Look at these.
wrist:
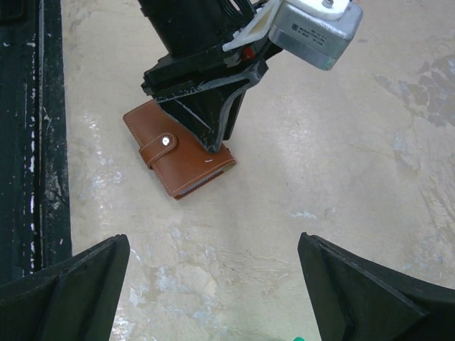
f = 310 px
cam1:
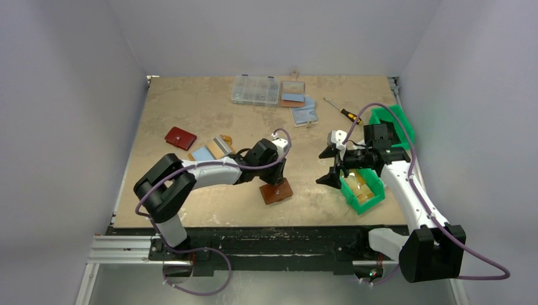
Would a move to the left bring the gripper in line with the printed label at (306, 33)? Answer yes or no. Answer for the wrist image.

no

